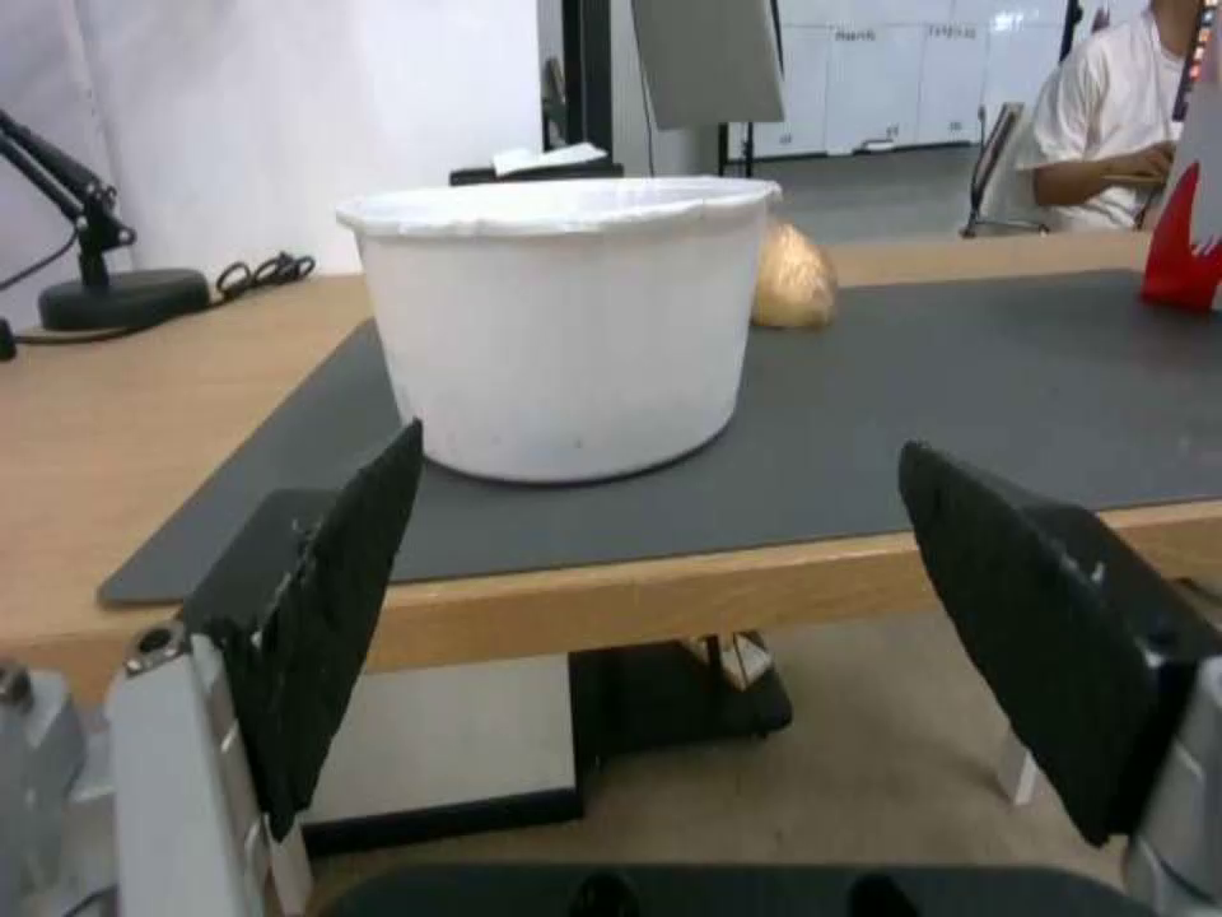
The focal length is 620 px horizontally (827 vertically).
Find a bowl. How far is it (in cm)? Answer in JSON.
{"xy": [560, 325], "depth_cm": 25.5}
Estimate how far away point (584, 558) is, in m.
0.250
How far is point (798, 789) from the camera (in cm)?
115.9
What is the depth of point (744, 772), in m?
1.191
